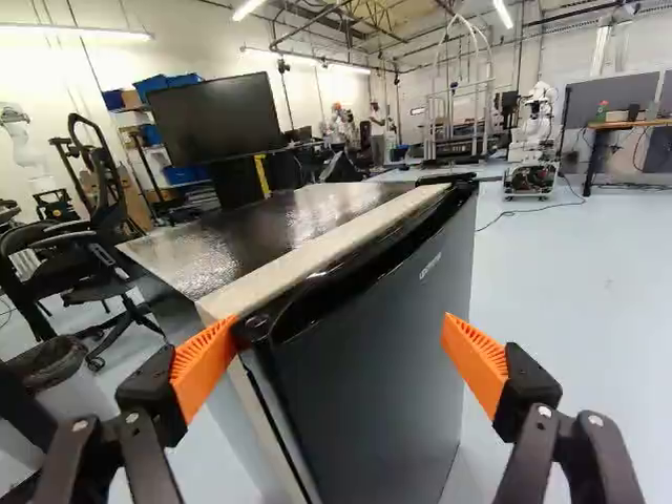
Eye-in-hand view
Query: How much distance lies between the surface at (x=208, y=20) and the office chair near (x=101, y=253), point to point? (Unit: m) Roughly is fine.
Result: 5.9 m
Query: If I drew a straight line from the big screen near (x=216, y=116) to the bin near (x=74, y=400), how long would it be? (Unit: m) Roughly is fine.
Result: 3.4 m
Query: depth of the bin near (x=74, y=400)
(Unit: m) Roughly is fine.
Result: 0.9 m
